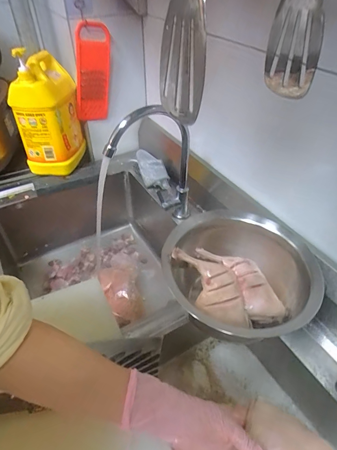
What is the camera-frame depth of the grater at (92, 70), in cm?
88.3
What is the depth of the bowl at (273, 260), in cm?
55.7
